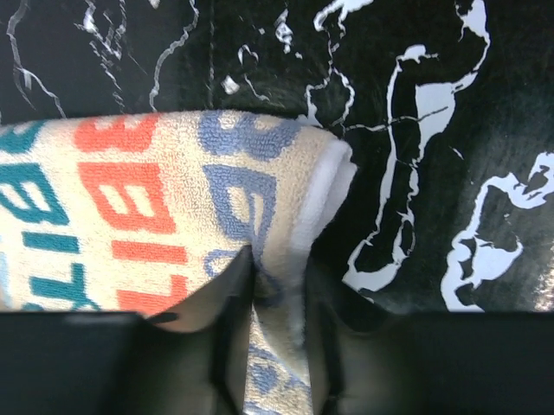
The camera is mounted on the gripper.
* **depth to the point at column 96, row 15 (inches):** 6.0
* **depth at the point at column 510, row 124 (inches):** 4.5
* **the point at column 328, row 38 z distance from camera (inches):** 4.9
